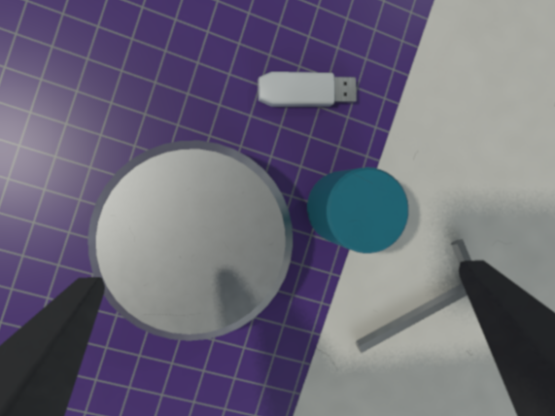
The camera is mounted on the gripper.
### Depth-wise, which is further back, the can near (x=190, y=240) or the hex key near (x=420, y=310)?
hex key

### Compute the norm of the vector from the hex key near (x=420, y=310) to the cylinder near (x=359, y=209). Give it in centimeters. No need to be exact. Just the number.
8

### At what distance from the camera does the plug near (x=305, y=88) appear? Give it in centimeters. No need to be exact. Just the number.
22

### Say how far pixel (x=348, y=263) is from pixel (x=159, y=24). Give it in centimeters. No need to be exact. Just the number.
15

